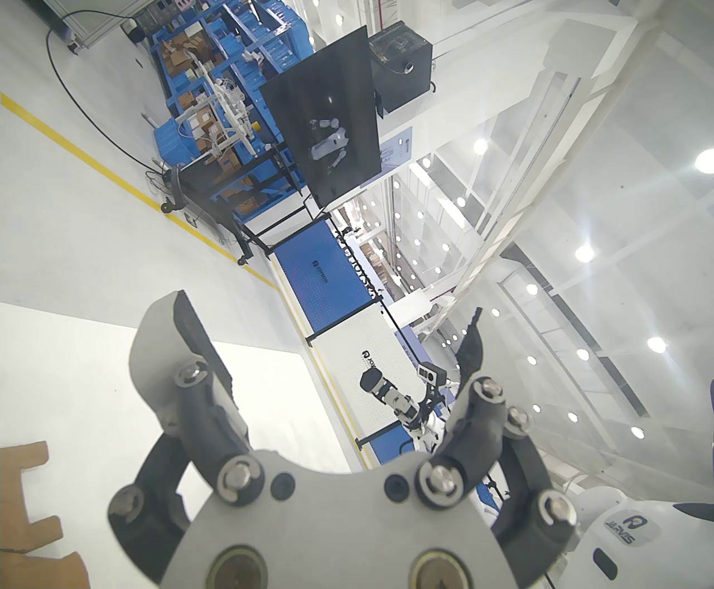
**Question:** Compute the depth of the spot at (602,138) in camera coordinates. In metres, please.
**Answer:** Approx. 3.335 m.

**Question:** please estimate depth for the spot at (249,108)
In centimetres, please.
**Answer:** Approx. 289.9 cm.

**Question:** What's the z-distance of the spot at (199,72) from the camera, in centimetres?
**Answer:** Approx. 356.3 cm.

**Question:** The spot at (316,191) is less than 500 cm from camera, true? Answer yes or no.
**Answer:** Yes.

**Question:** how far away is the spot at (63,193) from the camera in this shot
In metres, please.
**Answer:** Approx. 1.134 m.

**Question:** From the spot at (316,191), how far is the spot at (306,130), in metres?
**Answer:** Approx. 0.706 m.

